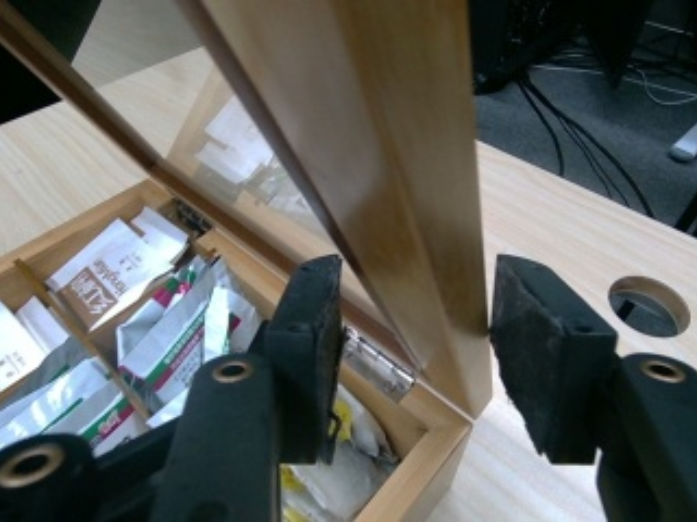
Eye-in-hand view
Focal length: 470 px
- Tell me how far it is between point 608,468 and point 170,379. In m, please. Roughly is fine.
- roughly 0.16 m
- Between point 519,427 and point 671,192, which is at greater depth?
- point 671,192
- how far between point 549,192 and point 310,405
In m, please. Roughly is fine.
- roughly 0.36 m
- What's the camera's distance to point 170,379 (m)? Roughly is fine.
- roughly 0.19 m
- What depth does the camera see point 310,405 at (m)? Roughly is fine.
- roughly 0.07 m
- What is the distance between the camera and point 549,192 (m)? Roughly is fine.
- roughly 0.38 m
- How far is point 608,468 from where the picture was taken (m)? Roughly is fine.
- roughly 0.07 m
